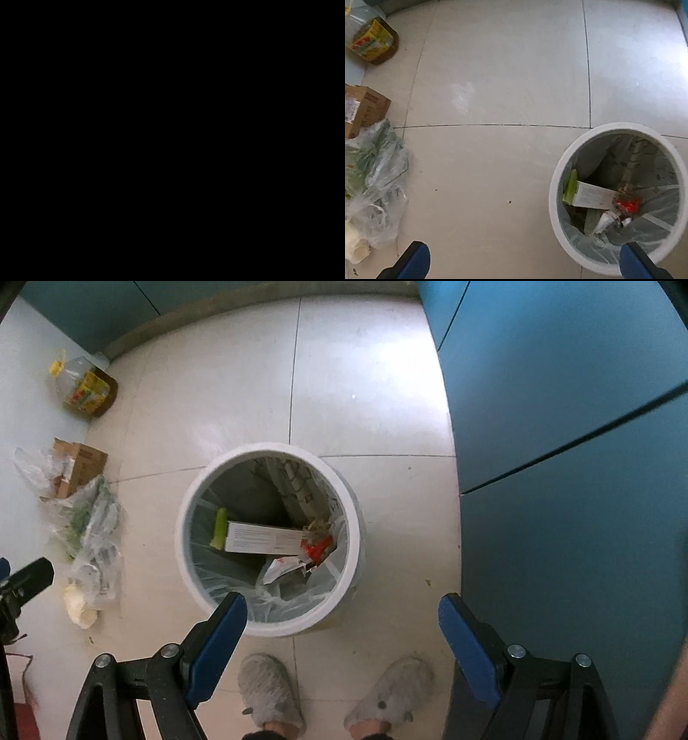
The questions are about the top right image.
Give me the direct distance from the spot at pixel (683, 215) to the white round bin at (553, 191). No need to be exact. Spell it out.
nine inches
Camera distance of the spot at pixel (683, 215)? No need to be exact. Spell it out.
twelve inches
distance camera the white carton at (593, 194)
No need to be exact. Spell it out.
seventeen inches
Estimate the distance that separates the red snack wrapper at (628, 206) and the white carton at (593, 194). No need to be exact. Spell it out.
four inches
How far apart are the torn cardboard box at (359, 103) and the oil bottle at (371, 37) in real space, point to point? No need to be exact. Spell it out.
ten inches
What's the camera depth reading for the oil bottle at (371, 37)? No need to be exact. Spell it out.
twenty-six inches
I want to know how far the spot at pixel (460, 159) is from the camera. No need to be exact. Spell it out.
twenty-six inches
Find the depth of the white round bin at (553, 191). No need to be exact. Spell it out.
fourteen inches
